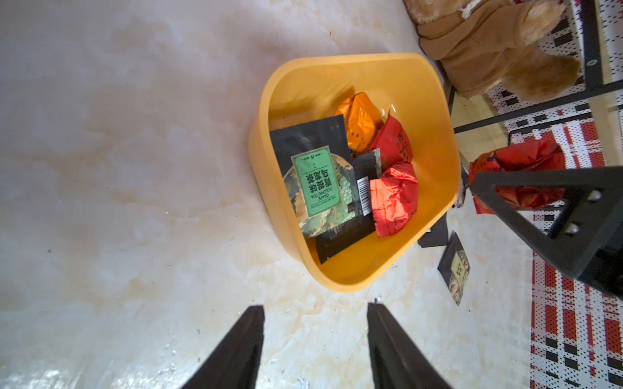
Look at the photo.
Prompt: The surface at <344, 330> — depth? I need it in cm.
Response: 23.5

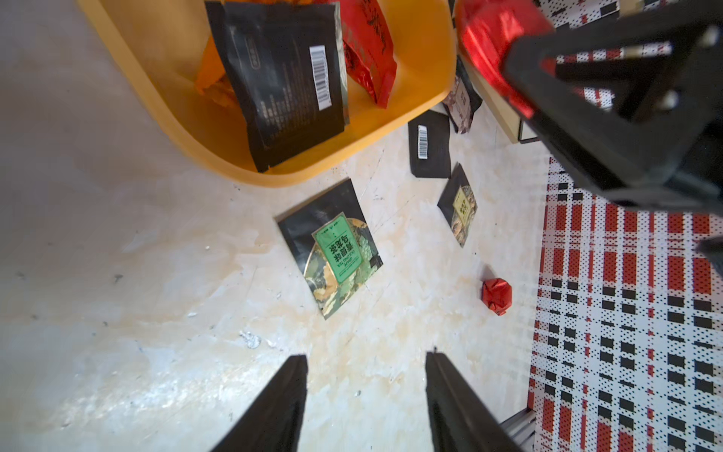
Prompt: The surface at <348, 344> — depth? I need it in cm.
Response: 23.9

